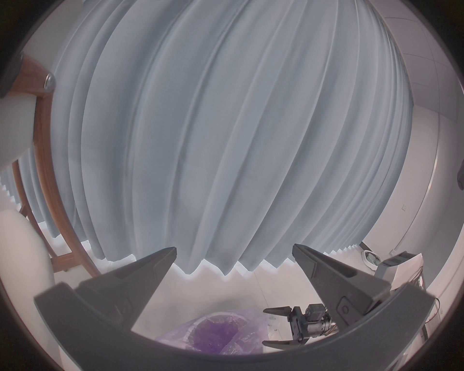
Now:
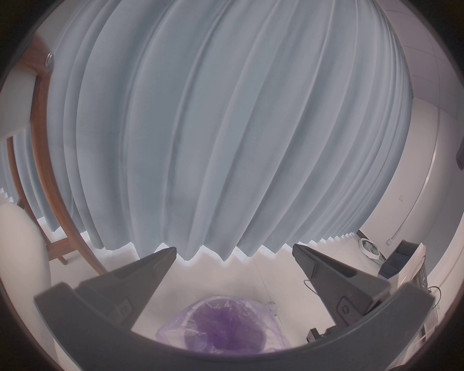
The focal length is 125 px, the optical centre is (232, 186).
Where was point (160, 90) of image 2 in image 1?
[166, 109]
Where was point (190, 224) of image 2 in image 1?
[192, 239]
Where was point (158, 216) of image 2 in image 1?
[161, 230]
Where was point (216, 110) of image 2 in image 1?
[221, 129]
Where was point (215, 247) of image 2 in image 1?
[217, 262]
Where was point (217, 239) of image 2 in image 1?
[219, 254]
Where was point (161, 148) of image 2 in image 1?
[166, 165]
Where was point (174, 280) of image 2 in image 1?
[175, 293]
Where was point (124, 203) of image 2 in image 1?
[127, 215]
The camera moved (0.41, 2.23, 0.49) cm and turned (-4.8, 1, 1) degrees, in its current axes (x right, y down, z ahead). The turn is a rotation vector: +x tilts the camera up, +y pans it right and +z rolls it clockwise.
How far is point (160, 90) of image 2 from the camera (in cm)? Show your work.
Match in image 1: (166, 109)
Lens distortion: too large to triangulate
Depth: about 21.6 cm
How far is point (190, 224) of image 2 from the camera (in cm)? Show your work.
Match in image 1: (192, 239)
Lens distortion: small
Without the rotation = (192, 239) rotated by (4.8, -1, -1) degrees = (192, 228)
Disparity in y = 228 - 224 = 4 px, too small to triangulate
Depth: about 40.5 cm
